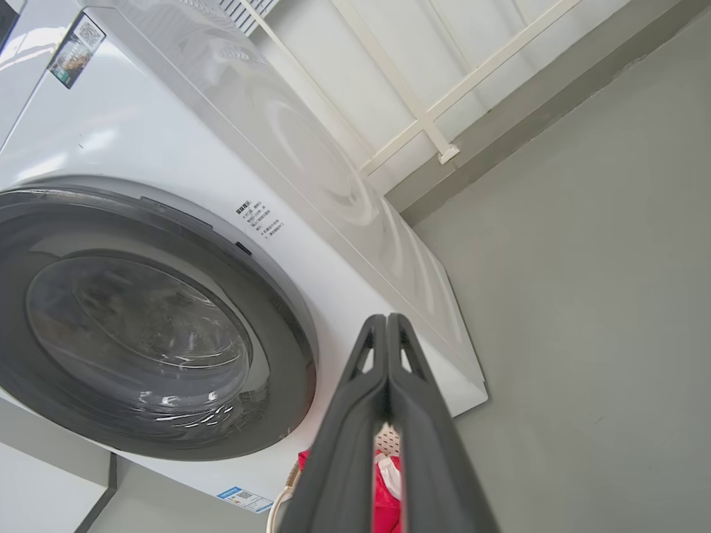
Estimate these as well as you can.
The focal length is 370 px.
range to the spot at pixel (132,121) ... 368 mm
the spot at pixel (489,141) distance to camera ... 1168 mm
the spot at pixel (123,326) z distance from camera ... 560 mm
real distance the spot at pixel (141,19) to the spot at pixel (489,141) ... 1020 mm
depth order the spot at pixel (702,110) vs the spot at pixel (475,45) - farther ... the spot at pixel (475,45)
point-to-point distance the spot at pixel (123,326)–the spot at pixel (475,45) ... 1286 mm
closest to lens, the spot at pixel (429,292) or the spot at pixel (141,19) ... the spot at pixel (141,19)
